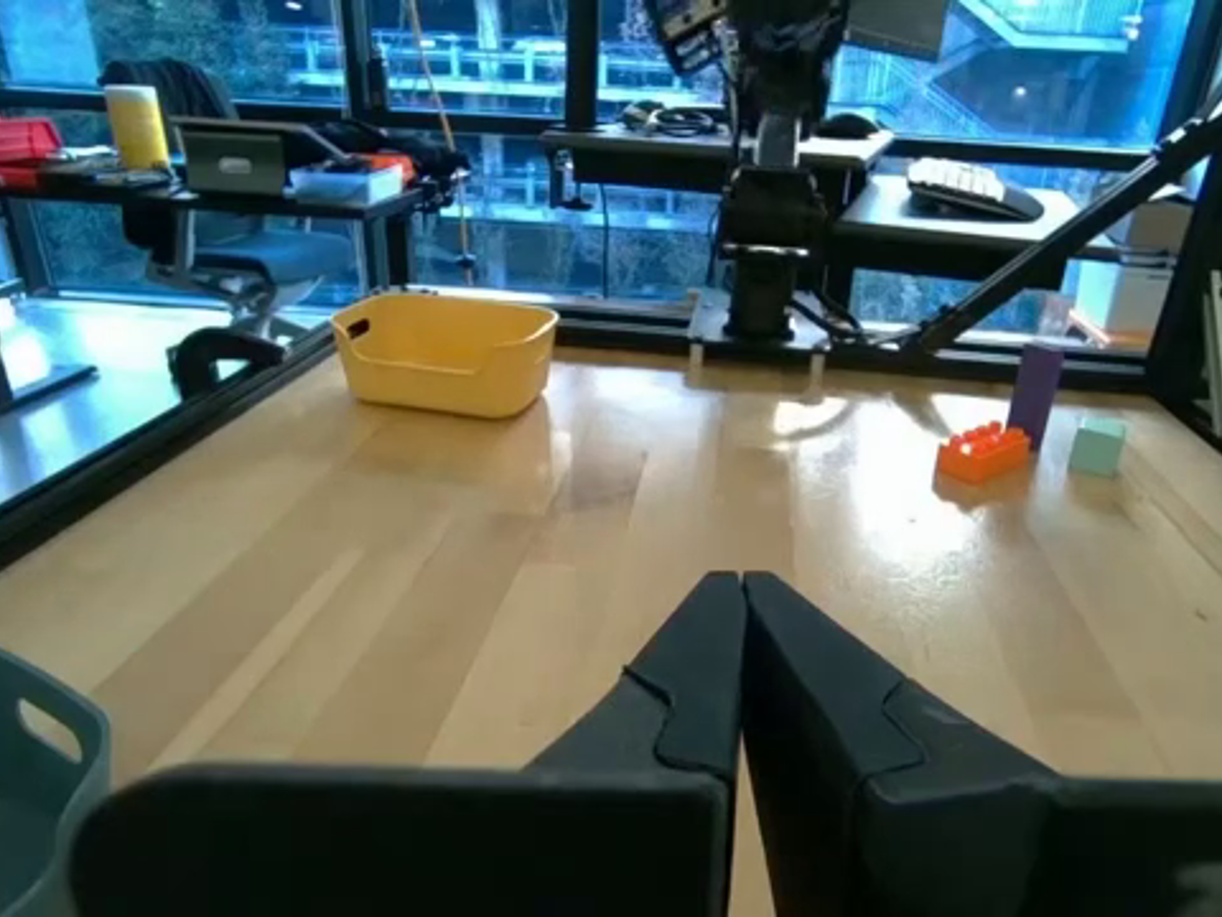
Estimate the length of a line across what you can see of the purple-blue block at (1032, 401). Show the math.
Physical size ≈ 6.2 cm
Endpoints: (1025, 432), (1046, 348)
Size in the image = √((1046 - 1025)² + (432 - 348)²) = 87 px
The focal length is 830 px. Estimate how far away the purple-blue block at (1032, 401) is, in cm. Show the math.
Distance = focal length · physical size / size in the image = 830 · 6.2 / 87 = 59.1 cm
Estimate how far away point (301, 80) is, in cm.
343.3
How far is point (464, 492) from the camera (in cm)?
50.5
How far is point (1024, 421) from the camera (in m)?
0.606
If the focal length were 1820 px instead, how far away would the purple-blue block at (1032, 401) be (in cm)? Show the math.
Distance = focal length · physical size / size in the image = 1820 · 6.2 / 87 = 129.7 cm
